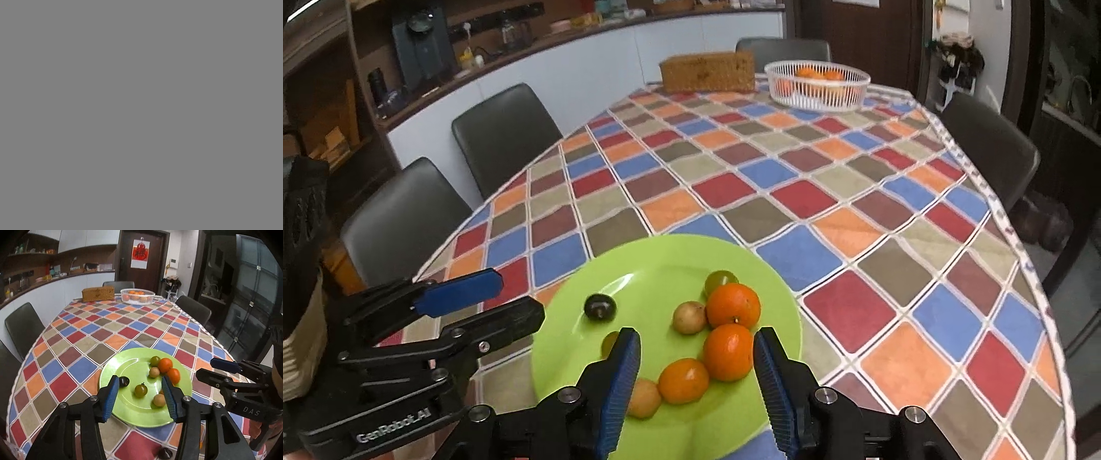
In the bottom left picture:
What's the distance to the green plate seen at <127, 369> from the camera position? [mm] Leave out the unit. 275
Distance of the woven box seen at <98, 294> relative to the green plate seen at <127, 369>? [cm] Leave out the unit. 69.0
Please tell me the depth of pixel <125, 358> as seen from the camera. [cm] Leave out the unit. 29.4
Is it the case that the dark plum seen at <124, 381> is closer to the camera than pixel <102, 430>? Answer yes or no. no
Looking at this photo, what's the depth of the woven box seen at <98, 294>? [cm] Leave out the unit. 69.6
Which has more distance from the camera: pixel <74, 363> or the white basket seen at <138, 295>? white basket seen at <138, 295>
